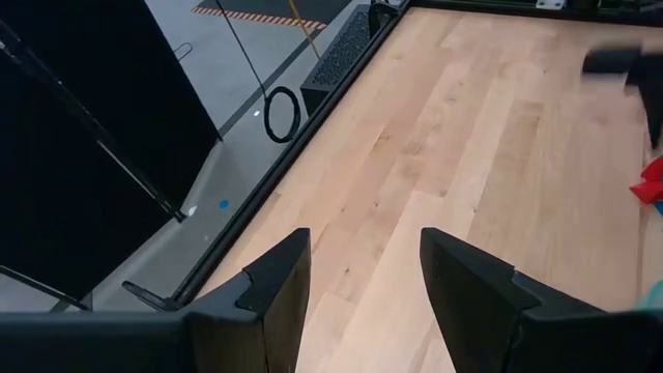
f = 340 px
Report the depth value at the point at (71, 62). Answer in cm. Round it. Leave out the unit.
109
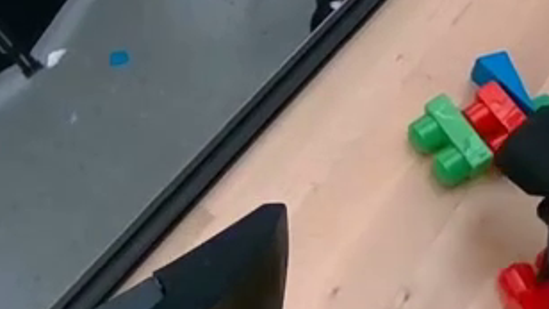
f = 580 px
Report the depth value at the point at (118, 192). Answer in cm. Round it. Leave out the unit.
138
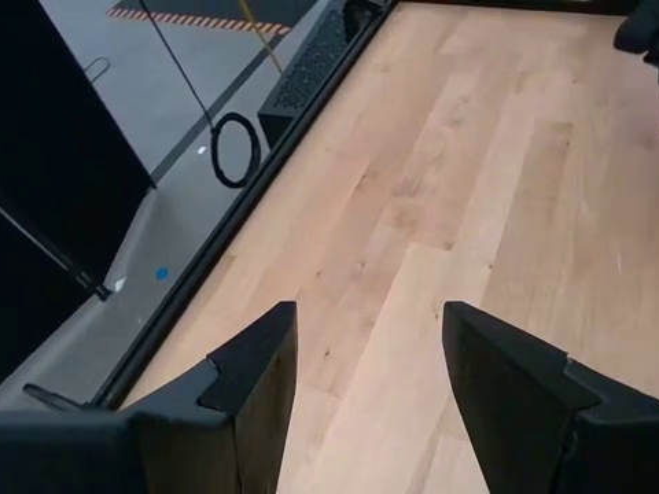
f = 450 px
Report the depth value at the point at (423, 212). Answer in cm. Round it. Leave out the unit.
54
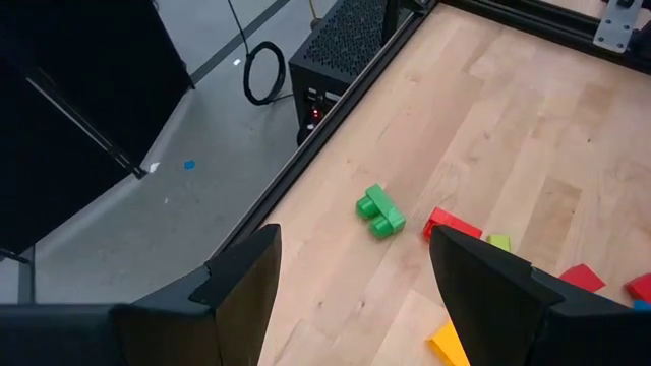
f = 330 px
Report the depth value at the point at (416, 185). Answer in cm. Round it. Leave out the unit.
47
